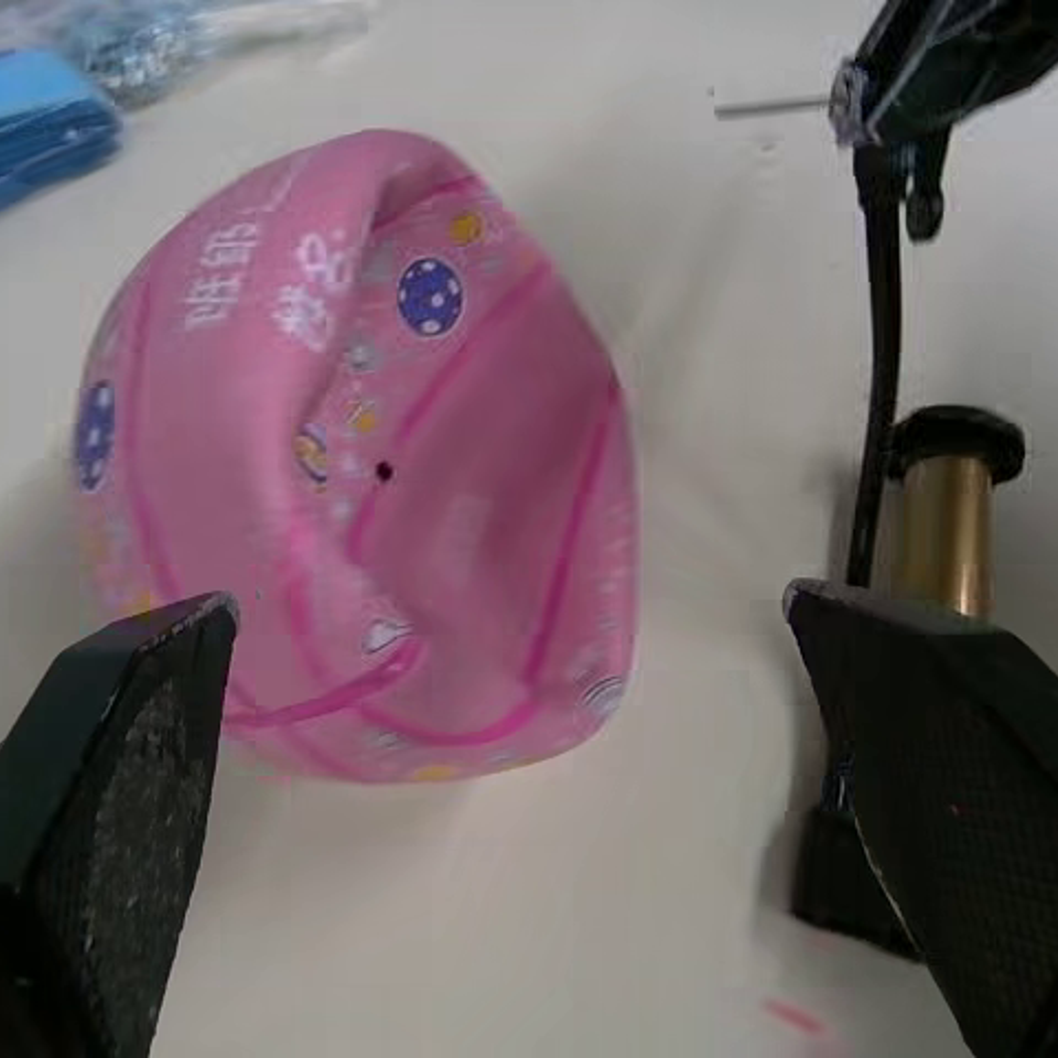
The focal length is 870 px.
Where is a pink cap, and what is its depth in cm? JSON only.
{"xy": [459, 527], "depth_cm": 24.2}
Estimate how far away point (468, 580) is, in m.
0.235
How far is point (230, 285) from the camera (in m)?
0.168
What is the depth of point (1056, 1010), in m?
0.061
